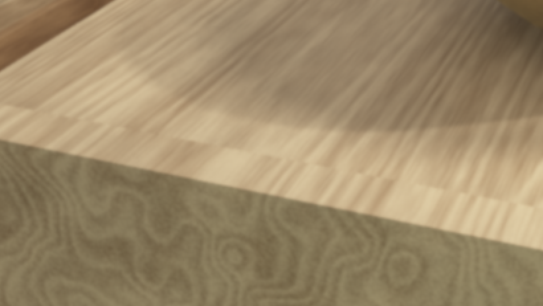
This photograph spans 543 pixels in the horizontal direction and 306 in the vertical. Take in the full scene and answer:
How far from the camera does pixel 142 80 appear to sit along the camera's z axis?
0.927ft

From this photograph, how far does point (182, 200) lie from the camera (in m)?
0.24

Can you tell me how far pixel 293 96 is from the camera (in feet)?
0.89

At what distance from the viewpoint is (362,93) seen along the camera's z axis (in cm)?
27.3

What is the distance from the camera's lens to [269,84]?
27.9 cm

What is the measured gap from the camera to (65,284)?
10.53 inches

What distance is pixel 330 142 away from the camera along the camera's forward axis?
24.9cm
